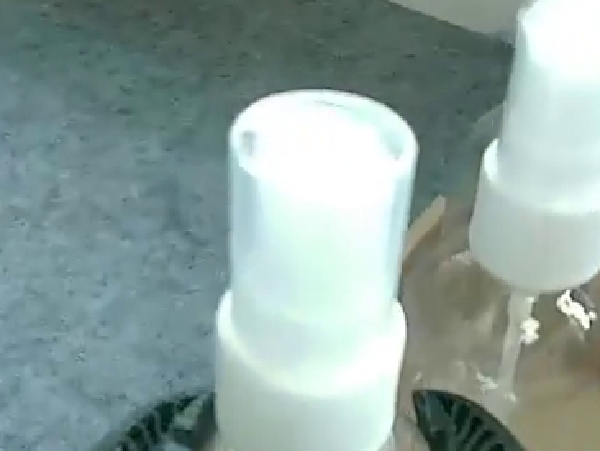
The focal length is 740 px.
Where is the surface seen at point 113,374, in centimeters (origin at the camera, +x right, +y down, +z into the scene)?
(-5.7, 4.6, 22.8)

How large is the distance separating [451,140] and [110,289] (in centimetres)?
15.2

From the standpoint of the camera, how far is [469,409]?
112 millimetres

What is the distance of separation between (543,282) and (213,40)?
27.8 centimetres

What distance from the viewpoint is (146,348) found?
0.772 ft

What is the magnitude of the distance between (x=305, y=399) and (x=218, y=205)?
192mm

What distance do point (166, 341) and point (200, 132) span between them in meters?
0.109

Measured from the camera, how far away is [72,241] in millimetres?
269

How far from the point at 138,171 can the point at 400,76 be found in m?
0.129

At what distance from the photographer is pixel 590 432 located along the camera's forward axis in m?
0.209

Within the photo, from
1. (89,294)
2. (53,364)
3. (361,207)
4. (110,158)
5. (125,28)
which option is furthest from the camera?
(125,28)

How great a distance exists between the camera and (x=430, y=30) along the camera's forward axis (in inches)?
14.67

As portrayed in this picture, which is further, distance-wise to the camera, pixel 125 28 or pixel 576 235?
pixel 125 28

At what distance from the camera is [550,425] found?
0.693ft

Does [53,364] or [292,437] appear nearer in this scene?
[292,437]

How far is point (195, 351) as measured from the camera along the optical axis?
23.4 centimetres

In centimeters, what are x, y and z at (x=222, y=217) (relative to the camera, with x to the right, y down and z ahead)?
(-2.9, -0.3, 27.8)

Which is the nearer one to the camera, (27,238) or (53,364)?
(53,364)

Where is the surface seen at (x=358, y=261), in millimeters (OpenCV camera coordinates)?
(7, 4, 90)

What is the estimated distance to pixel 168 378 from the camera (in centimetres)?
22.7

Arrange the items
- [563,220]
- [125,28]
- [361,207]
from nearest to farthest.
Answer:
[361,207] → [563,220] → [125,28]

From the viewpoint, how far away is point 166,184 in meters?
0.291

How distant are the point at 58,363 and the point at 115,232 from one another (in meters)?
0.058
